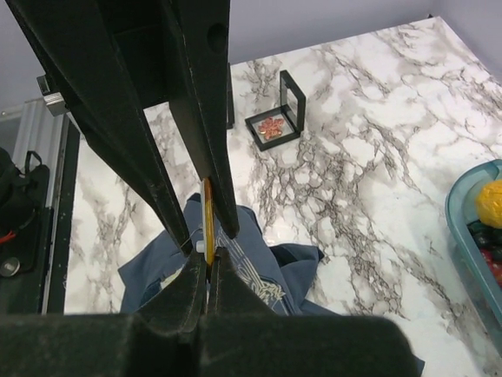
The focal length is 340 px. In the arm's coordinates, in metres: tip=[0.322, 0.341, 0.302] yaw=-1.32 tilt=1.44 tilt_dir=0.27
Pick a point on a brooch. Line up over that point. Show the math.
Brooch: pixel (208, 217)
Going straight down, the gripper lands at: (212, 255)
Gap right in the image ≈ 0.002 m
Gap up in the image ≈ 0.006 m
Image right, in the arm's axes = (cos(yaw), sin(yaw)) = (cos(-1.32), sin(-1.32)) = (0.248, -0.969)
Image up, in the arm's axes = (-sin(yaw), cos(yaw)) = (0.969, 0.248)
Move = gap right · image right + gap up · image up = 0.002 · (0.248, -0.969) + 0.006 · (0.969, 0.248) = (0.006, 0.000) m
Target = tip + move = (0.322, 0.341) + (0.006, 0.000) = (0.328, 0.341) m
Distance to move = √(0.006² + 0.000²) = 0.006 m
Lined up before moving (within 0.02 m)? 0.006 < 0.02, so yes
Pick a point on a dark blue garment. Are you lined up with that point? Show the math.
Dark blue garment: pixel (268, 269)
Going straight down, the gripper lands at: (212, 255)
Gap right in the image ≈ 0.023 m
Gap up in the image ≈ 0.070 m (measured in the arm's xy plane; from this camera angle, the point appears below the landing spot)
Image right, in the arm's axes = (cos(yaw), sin(yaw)) = (cos(-1.32), sin(-1.32)) = (0.248, -0.969)
Image up, in the arm's axes = (-sin(yaw), cos(yaw)) = (0.969, 0.248)
Move = gap right · image right + gap up · image up = 0.023 · (0.248, -0.969) + 0.070 · (0.969, 0.248) = (0.074, -0.005) m
Target = tip + move = (0.322, 0.341) + (0.074, -0.005) = (0.396, 0.336) m
Distance to move = √(0.074² + (-0.005)²) = 0.074 m
Lined up (within 0.02 m)? 0.074 ≥ 0.02, so no
